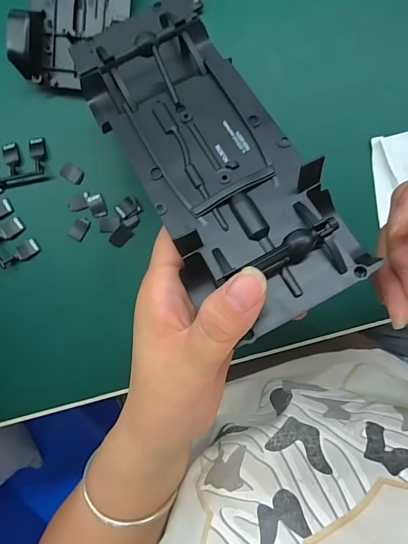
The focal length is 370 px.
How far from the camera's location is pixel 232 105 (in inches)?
6.92

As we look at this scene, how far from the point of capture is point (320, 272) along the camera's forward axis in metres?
0.149

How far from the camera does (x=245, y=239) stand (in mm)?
157

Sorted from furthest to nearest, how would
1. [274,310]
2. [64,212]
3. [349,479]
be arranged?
[64,212], [349,479], [274,310]

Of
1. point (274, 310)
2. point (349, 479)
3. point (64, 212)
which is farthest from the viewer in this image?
point (64, 212)

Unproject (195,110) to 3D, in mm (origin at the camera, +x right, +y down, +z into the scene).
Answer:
(-4, -79, 178)

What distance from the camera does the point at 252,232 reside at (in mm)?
155

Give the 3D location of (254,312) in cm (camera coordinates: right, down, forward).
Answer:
(1.8, 1.5, 13.4)

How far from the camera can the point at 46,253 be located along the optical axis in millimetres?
273

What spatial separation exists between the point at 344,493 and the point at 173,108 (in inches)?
7.64

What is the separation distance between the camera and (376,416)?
7.55 inches

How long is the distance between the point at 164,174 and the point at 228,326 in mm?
78

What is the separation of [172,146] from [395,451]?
17.9cm

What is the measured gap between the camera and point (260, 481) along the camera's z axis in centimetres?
17.6

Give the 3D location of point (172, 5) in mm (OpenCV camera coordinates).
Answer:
(-22, -184, 253)

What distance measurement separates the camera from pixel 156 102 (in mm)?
183

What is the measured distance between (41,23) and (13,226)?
0.139 meters

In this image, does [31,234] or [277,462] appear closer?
[277,462]

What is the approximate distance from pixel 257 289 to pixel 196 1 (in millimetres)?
234

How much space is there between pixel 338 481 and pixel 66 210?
0.776 feet

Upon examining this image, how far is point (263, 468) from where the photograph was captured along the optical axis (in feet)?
0.589

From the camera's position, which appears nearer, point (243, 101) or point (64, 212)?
point (243, 101)
